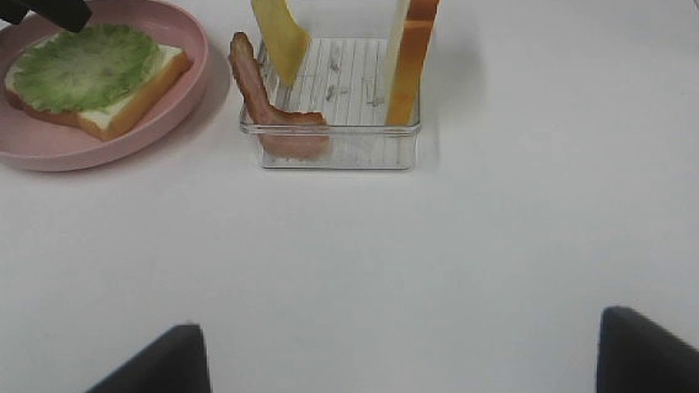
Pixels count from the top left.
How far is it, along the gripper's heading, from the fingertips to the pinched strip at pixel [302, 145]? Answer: 344 millimeters
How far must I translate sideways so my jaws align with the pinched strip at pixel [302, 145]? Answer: left: 62 millimeters
